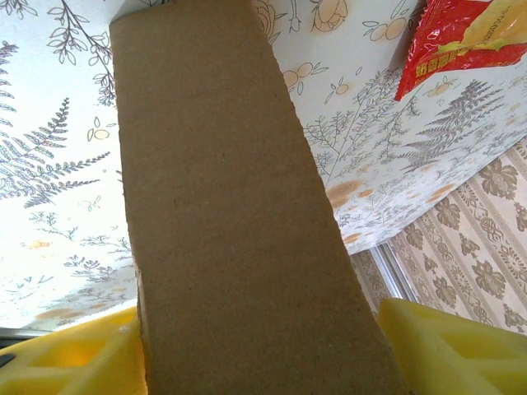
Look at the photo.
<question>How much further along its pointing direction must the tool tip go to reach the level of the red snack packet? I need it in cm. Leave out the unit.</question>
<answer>11.6</answer>
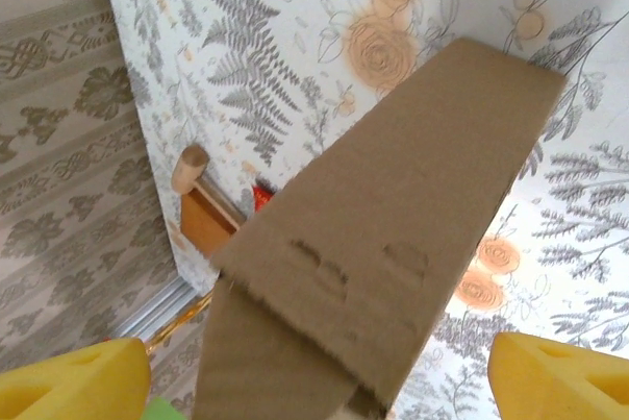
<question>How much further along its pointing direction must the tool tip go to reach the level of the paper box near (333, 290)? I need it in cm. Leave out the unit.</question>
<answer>0.9</answer>
